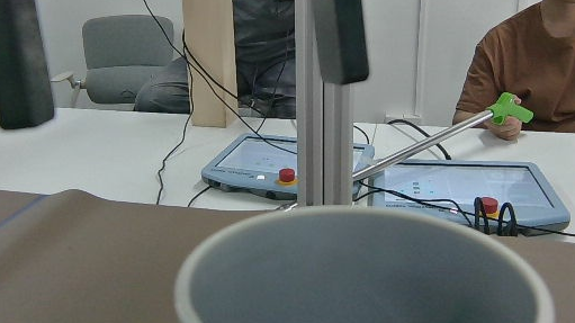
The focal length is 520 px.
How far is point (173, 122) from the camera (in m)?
1.361
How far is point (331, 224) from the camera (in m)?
0.156
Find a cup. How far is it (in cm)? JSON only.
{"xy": [323, 293], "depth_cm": 15.7}
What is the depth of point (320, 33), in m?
0.168
